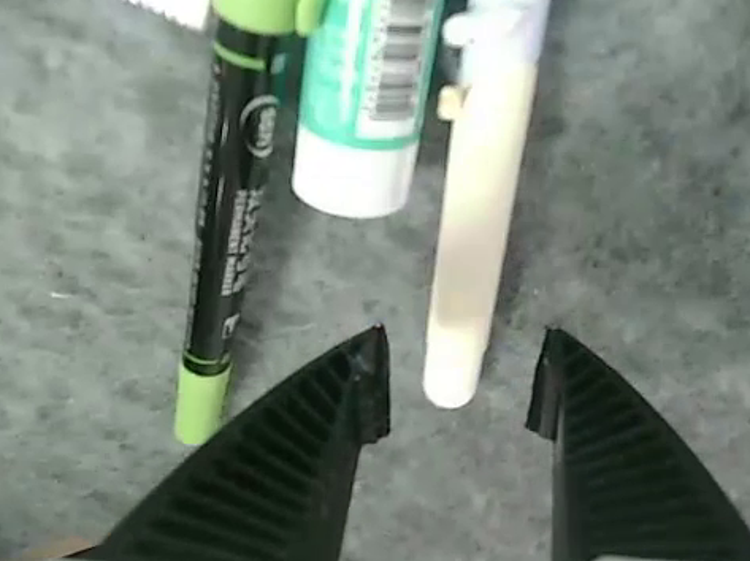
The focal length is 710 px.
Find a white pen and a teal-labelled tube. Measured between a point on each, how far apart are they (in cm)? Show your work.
White pen: at (478, 208), depth ≈ 11.8 cm
Teal-labelled tube: at (382, 37), depth ≈ 9.8 cm
Difference in the image plane ≈ 2.6 cm
Depth difference = 11.8 - 9.8 = 2.0 cm
Straight-line distance = √(difference in the image plane² + depth difference²) = √(2.6² + 2.0²) = 3.3 cm
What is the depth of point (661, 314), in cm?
13.8
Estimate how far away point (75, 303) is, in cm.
14.7
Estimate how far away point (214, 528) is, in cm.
8.4
